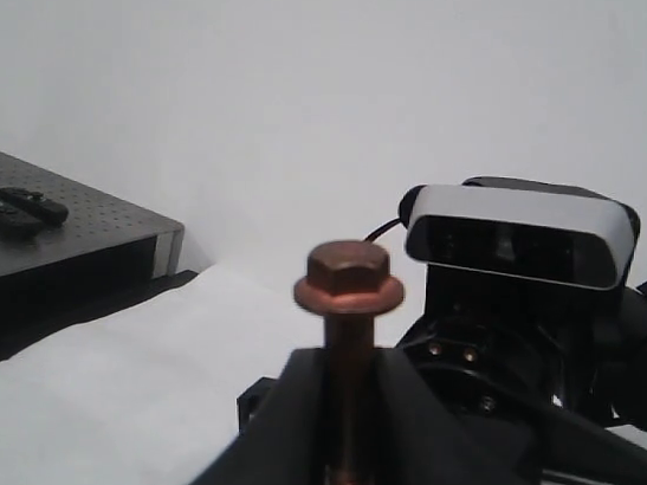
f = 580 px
Check the photo: how much farther is point <644, 137> than point <529, 249> in centimeters? Answer in JSON.
Answer:
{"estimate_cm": 46.3}
Measure the straight-line distance from the copper hex-head bolt seen at <347, 286> to point <415, 387>. (in centimeters) Answer in JSON.
Answer:
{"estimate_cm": 2.0}
Find the depth of the copper hex-head bolt seen at <347, 286>. (in centimeters) Answer in JSON.
Answer:
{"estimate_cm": 9.9}
Relative to the camera, is point <273, 409> nearer than point <345, 110>? Answer in JSON.
Answer:
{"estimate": true}
Estimate depth: point <62, 432>. (in centimeters) Answer in JSON.
Answer:
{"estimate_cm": 50.4}
which one is more distant point <415, 387> or point <420, 273>
Answer in JSON.
Answer:
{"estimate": "point <420, 273>"}
